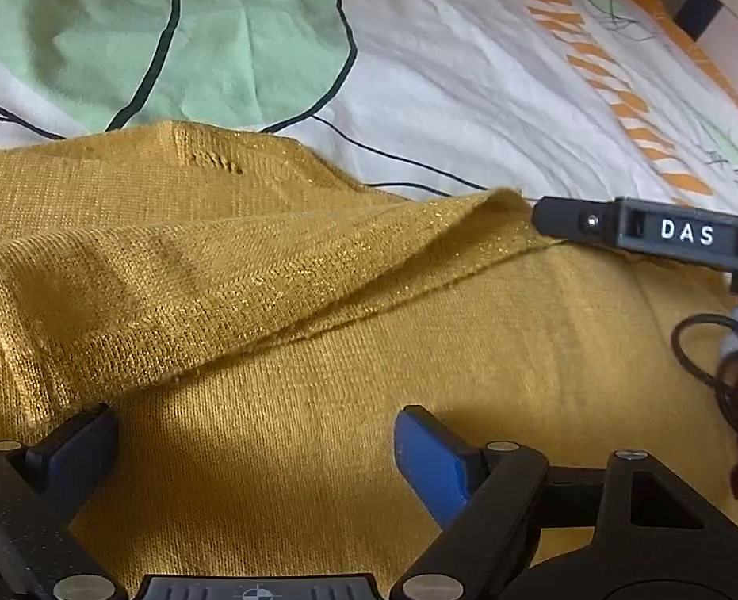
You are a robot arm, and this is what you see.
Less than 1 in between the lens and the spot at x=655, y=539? No.
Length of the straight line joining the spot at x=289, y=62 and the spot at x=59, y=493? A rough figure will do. 9 in or so.
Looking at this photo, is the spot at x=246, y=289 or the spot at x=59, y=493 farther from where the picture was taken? The spot at x=246, y=289, it's more distant.
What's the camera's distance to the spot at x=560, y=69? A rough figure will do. It's about 18 in away.
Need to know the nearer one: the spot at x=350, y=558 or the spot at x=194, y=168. The spot at x=350, y=558 is nearer the lens.
